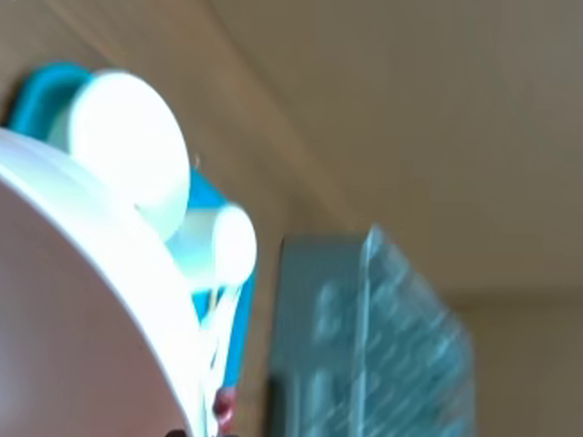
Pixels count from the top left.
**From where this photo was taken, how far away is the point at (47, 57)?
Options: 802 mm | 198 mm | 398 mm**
398 mm

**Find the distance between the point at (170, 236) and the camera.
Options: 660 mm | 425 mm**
425 mm

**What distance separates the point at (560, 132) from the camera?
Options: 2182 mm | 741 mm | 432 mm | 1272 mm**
741 mm

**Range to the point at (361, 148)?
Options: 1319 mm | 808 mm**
808 mm

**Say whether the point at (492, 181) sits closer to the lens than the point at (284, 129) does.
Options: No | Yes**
No

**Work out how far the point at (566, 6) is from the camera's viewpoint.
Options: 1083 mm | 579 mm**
579 mm

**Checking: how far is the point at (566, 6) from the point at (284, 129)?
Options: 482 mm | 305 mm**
305 mm

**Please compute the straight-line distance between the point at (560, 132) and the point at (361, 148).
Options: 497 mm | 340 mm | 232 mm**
232 mm

